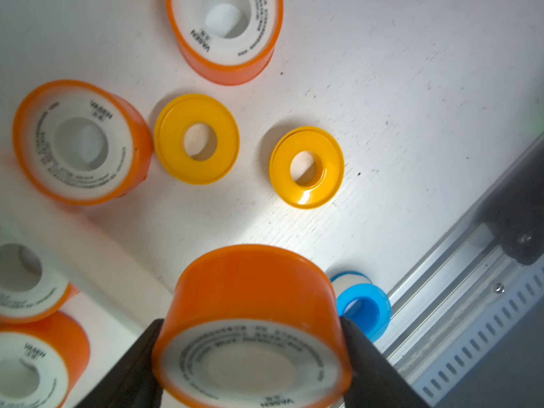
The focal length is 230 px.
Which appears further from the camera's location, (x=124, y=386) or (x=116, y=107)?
(x=116, y=107)

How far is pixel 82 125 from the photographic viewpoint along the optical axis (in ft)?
0.478

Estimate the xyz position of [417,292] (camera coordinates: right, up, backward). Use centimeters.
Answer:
(13.7, -7.9, -22.5)

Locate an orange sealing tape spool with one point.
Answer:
(252,282)

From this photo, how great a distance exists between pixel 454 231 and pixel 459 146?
0.237ft

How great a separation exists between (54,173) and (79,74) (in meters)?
0.065

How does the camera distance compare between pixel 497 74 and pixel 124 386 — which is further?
pixel 497 74

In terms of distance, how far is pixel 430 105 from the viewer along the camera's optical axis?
0.640ft

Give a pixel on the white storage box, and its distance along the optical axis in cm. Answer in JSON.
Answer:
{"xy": [79, 254], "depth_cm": 11.6}

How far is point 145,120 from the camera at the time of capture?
15.8 cm

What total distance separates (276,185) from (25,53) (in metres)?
0.184

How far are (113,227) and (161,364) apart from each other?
0.135 m

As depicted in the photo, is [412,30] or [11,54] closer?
[11,54]

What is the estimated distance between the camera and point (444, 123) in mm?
200

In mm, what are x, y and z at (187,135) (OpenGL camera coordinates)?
(-63, 48, -165)

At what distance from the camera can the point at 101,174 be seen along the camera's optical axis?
13.9 centimetres

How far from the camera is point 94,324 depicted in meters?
0.175

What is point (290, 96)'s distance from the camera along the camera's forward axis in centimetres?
17.4

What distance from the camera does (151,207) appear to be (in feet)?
0.555
